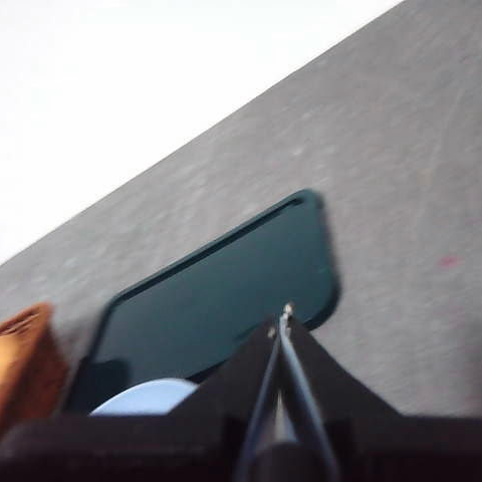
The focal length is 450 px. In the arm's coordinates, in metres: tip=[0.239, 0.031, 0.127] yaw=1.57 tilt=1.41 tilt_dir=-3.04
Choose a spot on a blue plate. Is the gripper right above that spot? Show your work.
Blue plate: at (147, 398)
Where the gripper would land: below the picture
Gap right in the picture ≈ -0.158 m
Gap up in the picture ≈ 0.110 m
Picture right, in the arm's axes = (cos(yaw), sin(yaw)) = (cos(1.57), sin(1.57)) = (0.001, 1.000)
Picture up, in the arm's axes = (-sin(yaw), cos(yaw)) = (-1.000, 0.001)
Move = gap right × picture right + gap up × picture up = -0.158 × (0.001, 1.000) + 0.110 × (-1.000, 0.001) = (-0.110, -0.158) m
New position = tip + move = (0.239, 0.031) + (-0.110, -0.158) = (0.129, -0.127) m
Length of the move = √((-0.110)² + (-0.158)²) = 0.193 m
Lined up (within 0.02 m)? 0.193 ≥ 0.02, so no
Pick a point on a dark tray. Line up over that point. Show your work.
Dark tray: at (222, 291)
Where the gripper would land: below the picture
Gap right in the picture ≈ -0.118 m
Gap up in the picture ≈ 0.207 m
Picture right, in the arm's axes = (cos(yaw), sin(yaw)) = (cos(1.57), sin(1.57)) = (0.001, 1.000)
Picture up, in the arm's axes = (-sin(yaw), cos(yaw)) = (-1.000, 0.001)
Move = gap right × picture right + gap up × picture up = -0.118 × (0.001, 1.000) + 0.207 × (-1.000, 0.001) = (-0.207, -0.118) m
New position = tip + move = (0.239, 0.031) + (-0.207, -0.118) = (0.032, -0.087) m
Length of the move = √((-0.207)² + (-0.118)²) = 0.238 m
Lined up to begin with (within 0.02 m)? 0.238 ≥ 0.02, so no
